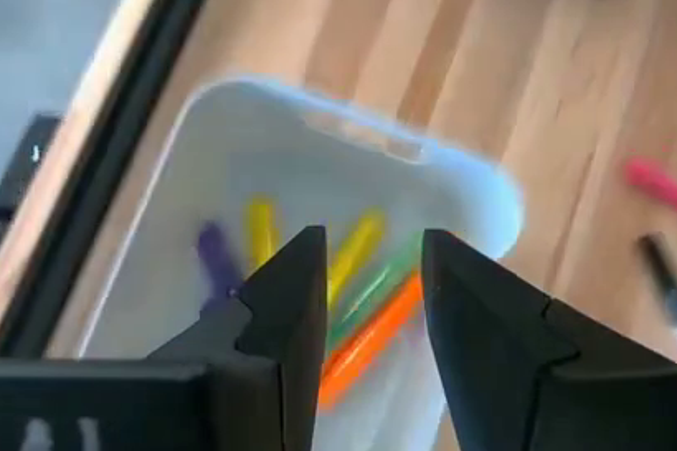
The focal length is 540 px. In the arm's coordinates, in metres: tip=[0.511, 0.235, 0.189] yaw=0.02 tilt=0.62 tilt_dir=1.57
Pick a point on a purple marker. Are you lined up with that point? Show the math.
Purple marker: pixel (212, 243)
Spot straight below the gripper: (353, 289)
Gap right in the picture ~ -0.069 m
Gap up in the picture ~ 0.021 m
Picture right, in the arm's axes = (cos(yaw), sin(yaw)) = (cos(0.02), sin(0.02)) = (1.000, 0.020)
Picture up, in the arm's axes = (-sin(yaw), cos(yaw)) = (-0.020, 1.000)
Move = gap right * picture right + gap up * picture up = -0.069 * (1.000, 0.020) + 0.021 * (-0.020, 1.000) = (-0.069, 0.020) m
Goal = tip + move = (0.511, 0.235) + (-0.069, 0.020) = (0.442, 0.255) m
Distance to move = sqrt((-0.069)**2 + 0.020**2) = 0.072 m
Lined up (within 0.02 m)? 0.072 >= 0.02, so no
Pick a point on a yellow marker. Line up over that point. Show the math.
Yellow marker: pixel (359, 246)
Spot straight below the gripper: (353, 289)
Gap right in the picture ~ 0.002 m
Gap up in the picture ~ 0.020 m
Picture right, in the arm's axes = (cos(yaw), sin(yaw)) = (cos(0.02), sin(0.02)) = (1.000, 0.020)
Picture up, in the arm's axes = (-sin(yaw), cos(yaw)) = (-0.020, 1.000)
Move = gap right * picture right + gap up * picture up = 0.002 * (1.000, 0.020) + 0.020 * (-0.020, 1.000) = (0.002, 0.020) m
Goal = tip + move = (0.511, 0.235) + (0.002, 0.020) = (0.513, 0.255) m
Distance to move = sqrt(0.002**2 + 0.020**2) = 0.02010 m
Already lined up (within 0.02 m)? 0.02010 >= 0.02, so no
